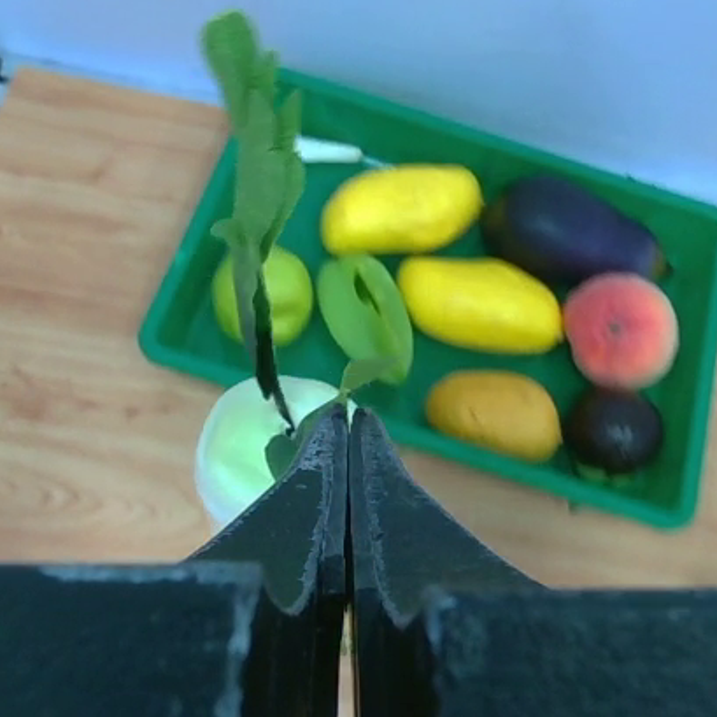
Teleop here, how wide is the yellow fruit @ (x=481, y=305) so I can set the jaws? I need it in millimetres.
Something like 65 millimetres.

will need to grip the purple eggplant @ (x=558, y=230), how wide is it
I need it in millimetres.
69 millimetres wide.

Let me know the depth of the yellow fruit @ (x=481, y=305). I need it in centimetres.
The camera is 52.2 centimetres from the yellow fruit @ (x=481, y=305).

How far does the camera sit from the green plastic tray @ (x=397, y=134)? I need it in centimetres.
Roughly 57.9 centimetres.

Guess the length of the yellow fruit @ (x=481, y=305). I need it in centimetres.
Looks like 11.0 centimetres.

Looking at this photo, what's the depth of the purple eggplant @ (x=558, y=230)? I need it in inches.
Roughly 20.9 inches.

